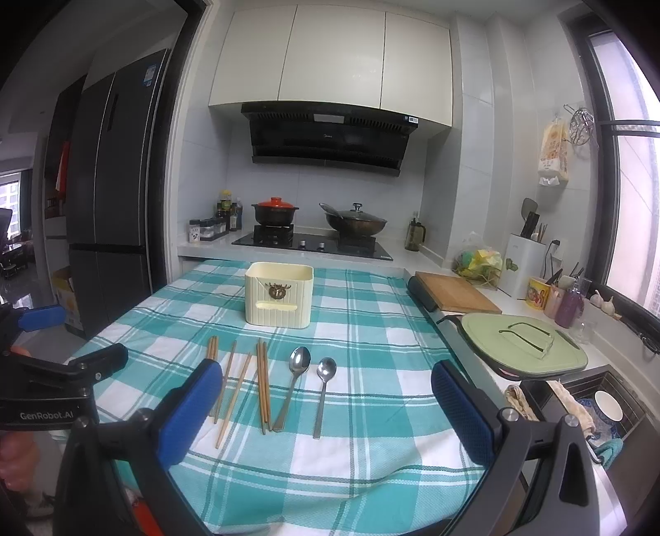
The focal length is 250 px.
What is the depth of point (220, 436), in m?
0.285
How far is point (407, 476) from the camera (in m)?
0.240
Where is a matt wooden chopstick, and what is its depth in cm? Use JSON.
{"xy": [248, 358], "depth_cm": 46.6}
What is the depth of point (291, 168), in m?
1.436
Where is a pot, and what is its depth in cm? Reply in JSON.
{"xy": [354, 222], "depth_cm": 115.4}
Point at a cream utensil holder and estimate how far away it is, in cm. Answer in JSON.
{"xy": [278, 291], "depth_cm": 56.6}
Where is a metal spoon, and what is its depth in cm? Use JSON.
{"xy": [299, 360], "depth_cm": 46.5}
